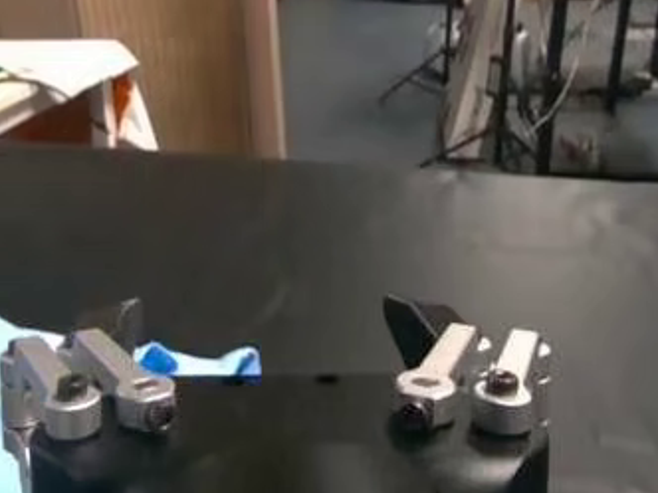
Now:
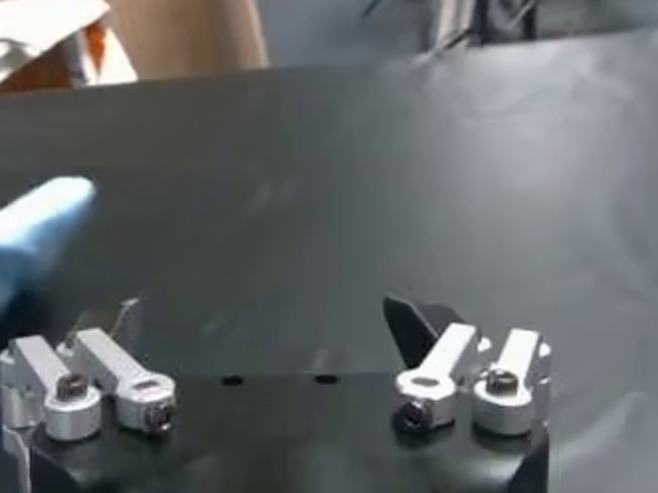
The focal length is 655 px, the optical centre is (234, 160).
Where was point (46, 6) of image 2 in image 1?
[78, 53]
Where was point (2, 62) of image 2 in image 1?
[28, 103]
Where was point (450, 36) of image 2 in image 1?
[466, 134]
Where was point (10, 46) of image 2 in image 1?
[38, 88]
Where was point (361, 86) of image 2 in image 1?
[383, 195]
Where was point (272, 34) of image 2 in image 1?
[290, 103]
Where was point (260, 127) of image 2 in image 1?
[279, 223]
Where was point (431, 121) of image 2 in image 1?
[449, 246]
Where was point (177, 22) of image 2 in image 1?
[200, 81]
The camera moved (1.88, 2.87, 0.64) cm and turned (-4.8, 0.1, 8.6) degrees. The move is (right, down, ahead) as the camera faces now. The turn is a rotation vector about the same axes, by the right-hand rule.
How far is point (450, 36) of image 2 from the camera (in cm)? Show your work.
In image 1: (466, 134)
Lens distortion: small
Corrected for the turn = (466, 134) rotated by (4.8, -0.1, -8.6) degrees = (456, 44)
Parallax in y = 44 - 36 = 8 px, too small to triangulate
Depth: about 247.7 cm
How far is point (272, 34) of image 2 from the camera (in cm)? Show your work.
In image 1: (290, 103)
Lens distortion: small
Corrected for the turn = (290, 103) rotated by (4.8, -0.1, -8.6) degrees = (276, 40)
Parallax in y = 40 - 34 = 6 px, too small to triangulate
Depth: about 344.4 cm
